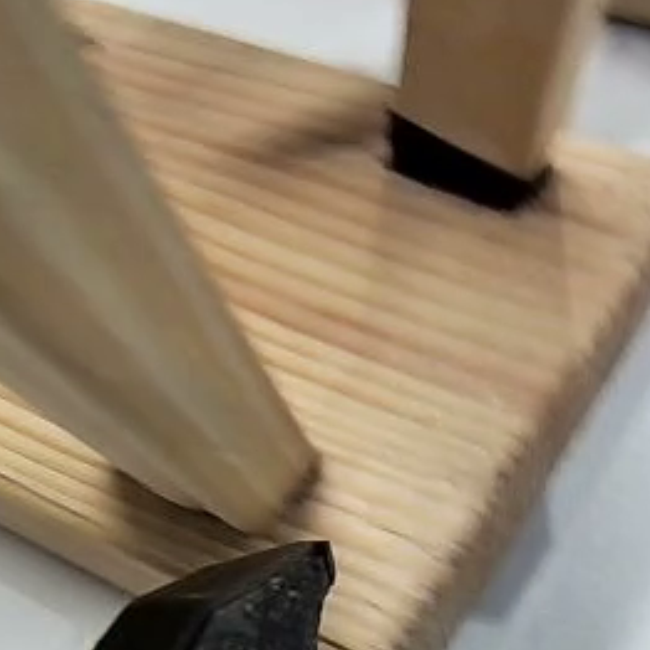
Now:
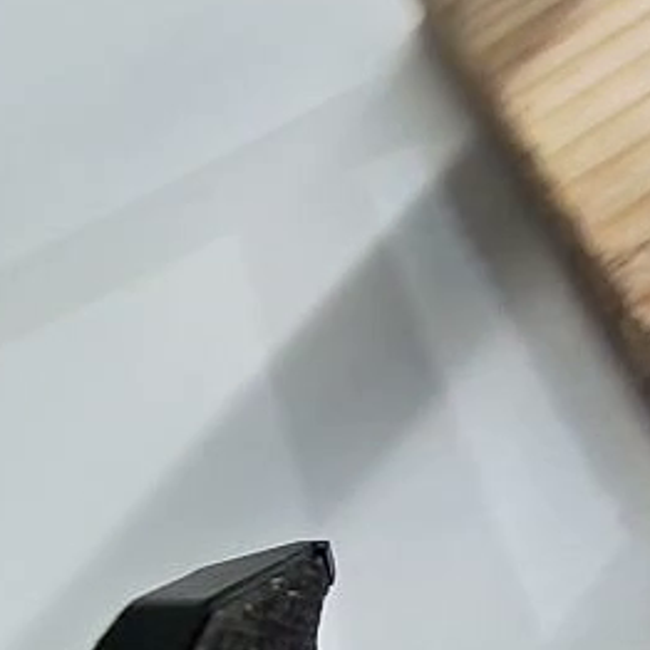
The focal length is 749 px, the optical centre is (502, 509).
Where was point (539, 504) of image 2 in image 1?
[0, 620]
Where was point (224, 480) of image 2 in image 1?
out of view
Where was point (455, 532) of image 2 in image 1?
out of view
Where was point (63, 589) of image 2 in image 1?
out of view
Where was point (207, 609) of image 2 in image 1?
on the gripper
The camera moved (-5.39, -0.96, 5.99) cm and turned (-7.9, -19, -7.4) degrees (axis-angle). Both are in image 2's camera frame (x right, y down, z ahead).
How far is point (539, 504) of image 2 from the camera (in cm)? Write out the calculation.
Match in image 1: (0, 620)
Lens distortion: small
With the camera's turn undone = (0, 620) rotated by (7.9, 19, 7.4) degrees = (303, 466)
Disparity in x = 303 − 539 = -236 px
Pixels from centre = 303 − 502 = -199 px
Depth = (focal length × move right − pixels from centre × move ahead) ÷ disparity = (749 × (-5.39) − (-199) × 5.99) ÷ (-236) = (-4037.11 − (-1192.01)) ÷ (-236) = -2845.1 ÷ (-236) = 12.1 cm
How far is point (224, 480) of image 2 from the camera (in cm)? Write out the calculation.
Match in image 1: out of view, so can't triangulate
Depth by eye ≈ 14.4 cm
